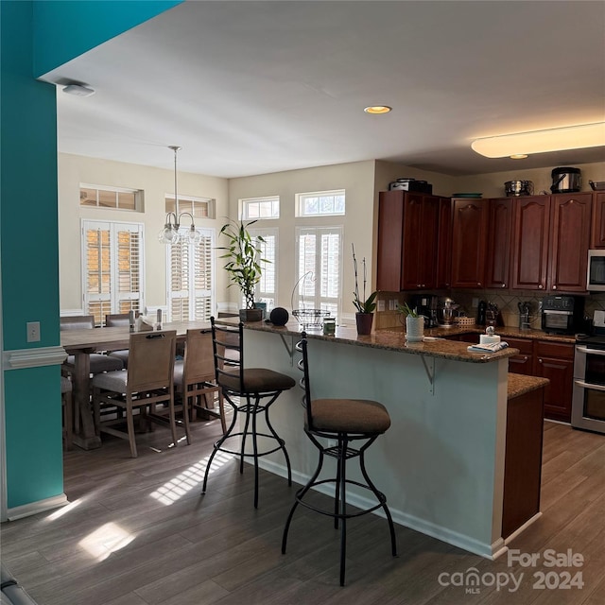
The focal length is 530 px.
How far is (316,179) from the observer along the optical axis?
636 cm

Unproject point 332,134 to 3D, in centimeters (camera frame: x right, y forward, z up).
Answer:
(26, 461, 145)

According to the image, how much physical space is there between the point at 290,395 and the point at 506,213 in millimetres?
3601

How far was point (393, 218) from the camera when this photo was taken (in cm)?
570

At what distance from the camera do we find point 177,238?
577cm

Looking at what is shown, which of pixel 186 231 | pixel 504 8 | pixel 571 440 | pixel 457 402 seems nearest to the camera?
pixel 504 8

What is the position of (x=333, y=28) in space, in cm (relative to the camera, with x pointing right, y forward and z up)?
(14, 252, 129)

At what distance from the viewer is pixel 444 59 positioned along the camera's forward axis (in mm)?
2855

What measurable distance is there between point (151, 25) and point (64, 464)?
3236mm

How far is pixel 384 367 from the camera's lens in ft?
10.9

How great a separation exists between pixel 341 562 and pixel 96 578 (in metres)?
1.21

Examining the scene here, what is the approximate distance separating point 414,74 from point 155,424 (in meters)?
3.90

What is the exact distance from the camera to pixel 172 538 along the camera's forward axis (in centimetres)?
302

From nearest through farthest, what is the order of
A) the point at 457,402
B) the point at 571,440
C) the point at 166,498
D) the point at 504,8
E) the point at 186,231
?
the point at 504,8 → the point at 457,402 → the point at 166,498 → the point at 571,440 → the point at 186,231

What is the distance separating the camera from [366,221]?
5.84 meters

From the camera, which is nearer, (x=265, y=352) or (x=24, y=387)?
(x=24, y=387)

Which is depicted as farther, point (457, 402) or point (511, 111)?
point (511, 111)

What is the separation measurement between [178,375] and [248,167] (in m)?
2.89

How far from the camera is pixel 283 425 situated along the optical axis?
3.98 metres

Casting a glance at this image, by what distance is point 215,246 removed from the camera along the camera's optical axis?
24.8 ft

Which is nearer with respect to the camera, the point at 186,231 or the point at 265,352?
the point at 265,352

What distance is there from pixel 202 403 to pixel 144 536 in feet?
8.52

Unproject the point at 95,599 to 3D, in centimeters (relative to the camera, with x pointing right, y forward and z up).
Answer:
(-96, 246, -137)
